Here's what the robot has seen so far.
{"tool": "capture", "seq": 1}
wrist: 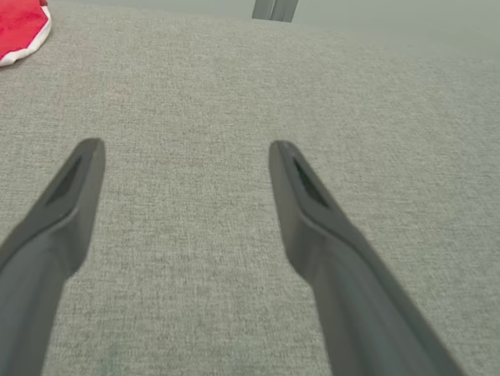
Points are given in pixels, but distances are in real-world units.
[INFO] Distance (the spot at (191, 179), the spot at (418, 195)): 12.7cm
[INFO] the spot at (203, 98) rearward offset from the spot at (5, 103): 4.5cm
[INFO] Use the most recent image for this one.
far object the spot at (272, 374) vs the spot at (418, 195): the spot at (418, 195)
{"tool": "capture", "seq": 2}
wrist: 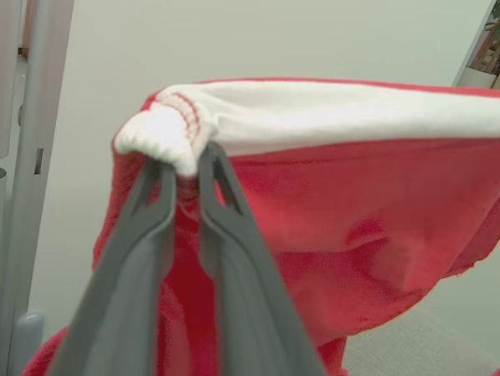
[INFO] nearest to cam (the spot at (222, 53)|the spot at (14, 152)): the spot at (14, 152)
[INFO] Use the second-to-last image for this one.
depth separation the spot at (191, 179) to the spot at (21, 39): 4.8cm
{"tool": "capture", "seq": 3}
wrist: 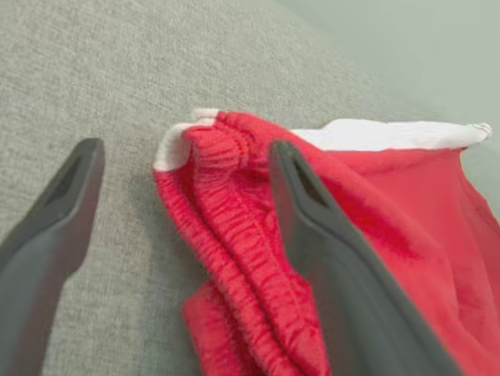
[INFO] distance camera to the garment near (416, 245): 20.5cm
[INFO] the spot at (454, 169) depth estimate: 33.4cm
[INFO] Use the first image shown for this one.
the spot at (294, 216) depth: 8.8cm
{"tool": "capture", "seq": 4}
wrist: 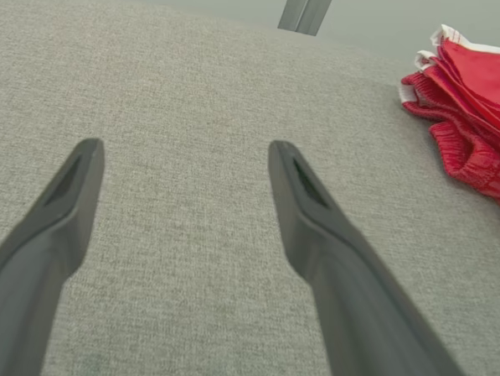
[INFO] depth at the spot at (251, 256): 21.0cm
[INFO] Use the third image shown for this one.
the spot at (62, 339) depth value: 11.5cm
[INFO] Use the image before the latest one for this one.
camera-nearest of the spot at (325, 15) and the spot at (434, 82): the spot at (325, 15)
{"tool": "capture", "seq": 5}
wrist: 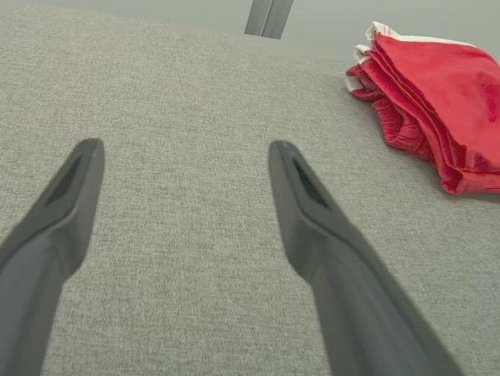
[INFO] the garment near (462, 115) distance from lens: 33.0cm
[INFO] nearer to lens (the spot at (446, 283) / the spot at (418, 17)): the spot at (446, 283)
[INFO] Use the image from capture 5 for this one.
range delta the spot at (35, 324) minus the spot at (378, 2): -72.9cm
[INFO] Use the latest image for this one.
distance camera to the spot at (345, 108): 37.0cm
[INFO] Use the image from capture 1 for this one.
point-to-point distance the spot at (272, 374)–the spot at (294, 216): 10.2cm
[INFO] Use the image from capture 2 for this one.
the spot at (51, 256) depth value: 54.8cm
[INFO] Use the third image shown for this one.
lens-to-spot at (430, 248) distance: 21.3cm
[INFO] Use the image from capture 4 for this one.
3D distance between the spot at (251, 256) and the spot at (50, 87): 16.6cm
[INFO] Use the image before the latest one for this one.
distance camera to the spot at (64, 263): 7.6cm
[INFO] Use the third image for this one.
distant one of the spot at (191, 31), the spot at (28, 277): the spot at (191, 31)
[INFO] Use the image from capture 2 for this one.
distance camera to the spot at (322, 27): 66.8cm
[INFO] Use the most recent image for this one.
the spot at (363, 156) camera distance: 32.1cm
